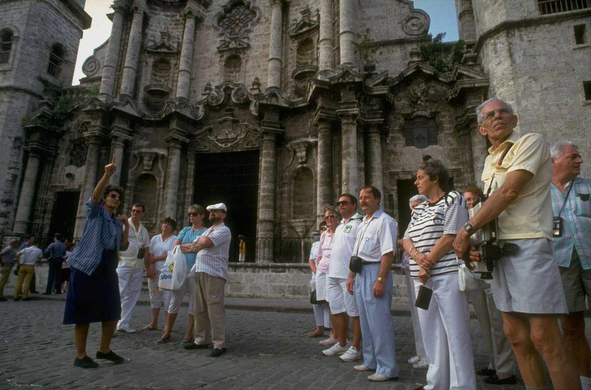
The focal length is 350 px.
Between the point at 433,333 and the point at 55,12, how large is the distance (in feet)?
87.0

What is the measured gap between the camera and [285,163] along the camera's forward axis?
14633mm

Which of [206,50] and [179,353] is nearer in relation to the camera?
[179,353]

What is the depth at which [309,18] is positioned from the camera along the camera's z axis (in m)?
16.3

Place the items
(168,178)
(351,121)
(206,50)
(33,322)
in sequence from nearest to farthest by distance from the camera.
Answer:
(33,322)
(351,121)
(168,178)
(206,50)

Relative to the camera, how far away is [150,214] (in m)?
15.9

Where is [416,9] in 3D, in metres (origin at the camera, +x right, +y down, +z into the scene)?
(5.45, -8.33, 15.96)

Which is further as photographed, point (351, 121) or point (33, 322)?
point (351, 121)

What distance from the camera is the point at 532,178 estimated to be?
2322 millimetres

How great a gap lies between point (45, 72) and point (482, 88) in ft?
72.5

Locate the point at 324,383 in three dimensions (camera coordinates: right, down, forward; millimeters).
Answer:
(266, 1708, 3205)

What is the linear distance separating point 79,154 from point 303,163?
1175 centimetres

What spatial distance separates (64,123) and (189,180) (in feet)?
26.4

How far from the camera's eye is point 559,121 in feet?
36.5

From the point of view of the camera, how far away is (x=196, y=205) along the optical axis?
17.4 feet

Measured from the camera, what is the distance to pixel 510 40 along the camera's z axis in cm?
1219

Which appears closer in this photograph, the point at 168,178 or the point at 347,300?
the point at 347,300

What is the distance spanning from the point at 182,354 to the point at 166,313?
1.12 m

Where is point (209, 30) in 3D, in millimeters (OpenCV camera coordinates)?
(-4568, -8753, 18828)

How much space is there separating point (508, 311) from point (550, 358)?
0.33 metres

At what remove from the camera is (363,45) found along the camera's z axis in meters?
15.3

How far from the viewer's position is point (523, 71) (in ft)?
38.5

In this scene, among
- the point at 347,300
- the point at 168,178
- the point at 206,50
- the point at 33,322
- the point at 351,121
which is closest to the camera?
the point at 347,300
